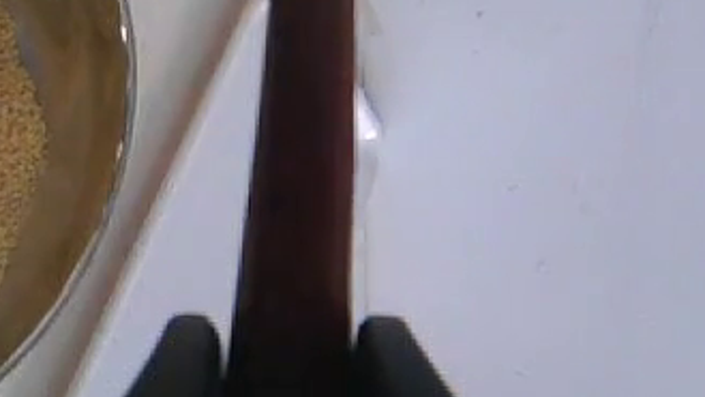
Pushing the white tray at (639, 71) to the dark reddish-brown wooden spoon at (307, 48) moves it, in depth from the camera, closer
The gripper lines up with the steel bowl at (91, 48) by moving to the left.
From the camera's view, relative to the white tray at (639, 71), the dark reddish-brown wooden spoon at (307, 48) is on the left.
